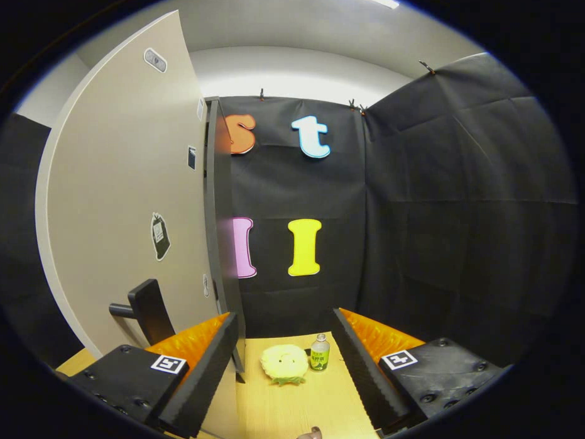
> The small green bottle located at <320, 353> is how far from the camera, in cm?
49.7 cm
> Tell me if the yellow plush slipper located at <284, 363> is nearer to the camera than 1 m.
yes
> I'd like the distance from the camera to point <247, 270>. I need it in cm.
91.8 cm
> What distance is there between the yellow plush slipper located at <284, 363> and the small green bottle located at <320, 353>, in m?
0.123 m
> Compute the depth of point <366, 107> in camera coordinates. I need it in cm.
102.3 cm
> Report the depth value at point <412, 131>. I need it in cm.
71.9 cm
